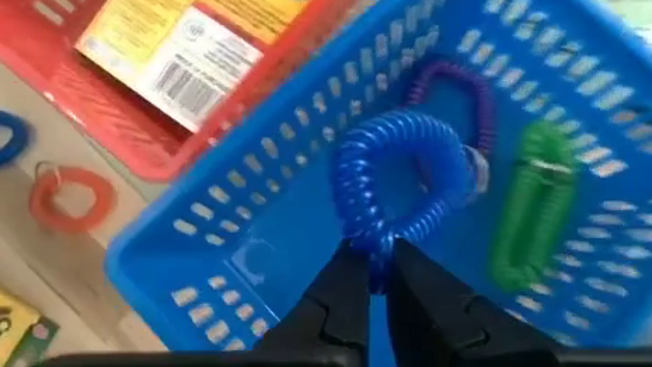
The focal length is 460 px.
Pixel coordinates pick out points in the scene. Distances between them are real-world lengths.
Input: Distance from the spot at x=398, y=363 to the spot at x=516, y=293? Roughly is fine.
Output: 10 cm
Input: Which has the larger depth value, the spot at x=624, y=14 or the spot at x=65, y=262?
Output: the spot at x=65, y=262
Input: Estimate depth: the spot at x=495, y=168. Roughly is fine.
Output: 18 cm
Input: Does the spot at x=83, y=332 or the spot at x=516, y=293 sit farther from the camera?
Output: the spot at x=83, y=332
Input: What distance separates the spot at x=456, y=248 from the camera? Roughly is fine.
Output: 17 cm
